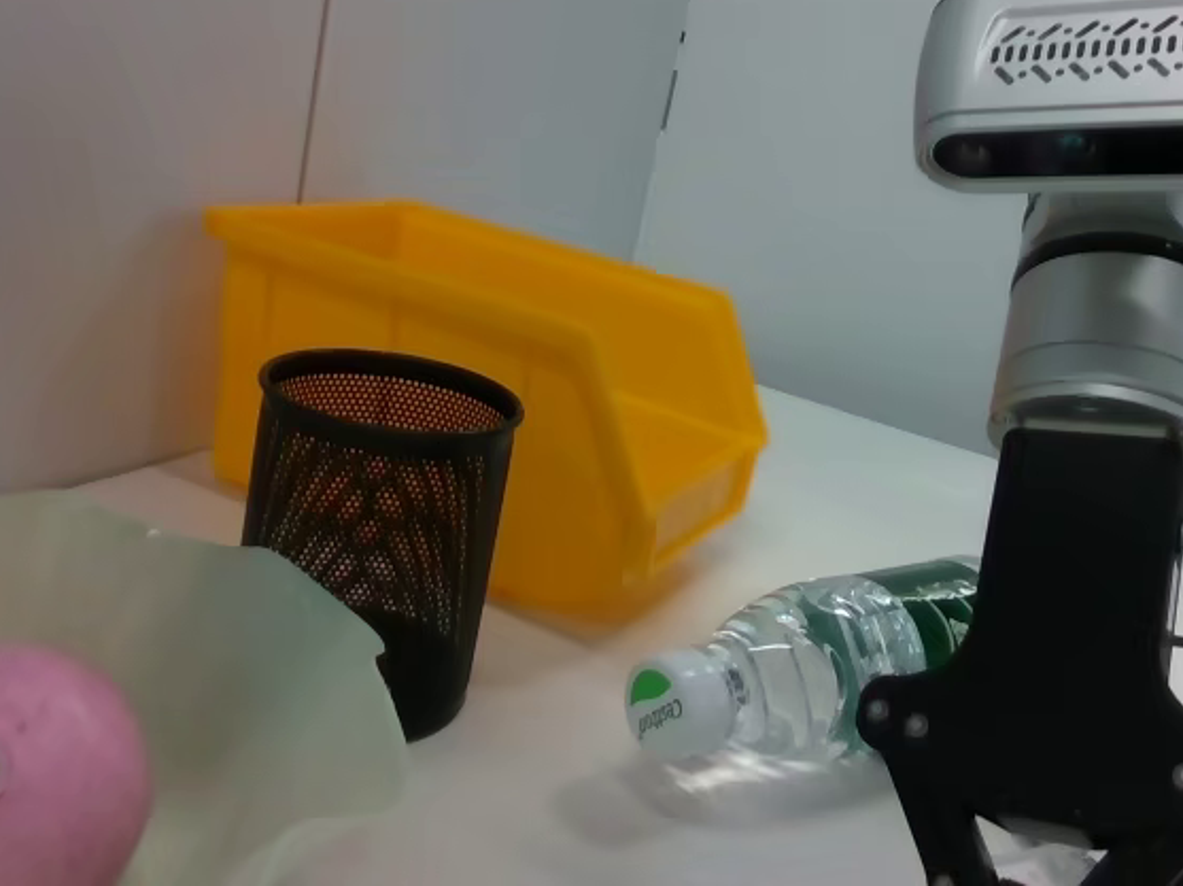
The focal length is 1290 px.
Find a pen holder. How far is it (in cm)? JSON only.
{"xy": [381, 502], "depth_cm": 37.7}
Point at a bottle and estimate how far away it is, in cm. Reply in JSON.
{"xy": [803, 659], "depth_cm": 41.4}
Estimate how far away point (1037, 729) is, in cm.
27.0
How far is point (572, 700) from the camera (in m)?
0.451
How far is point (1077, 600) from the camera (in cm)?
27.8
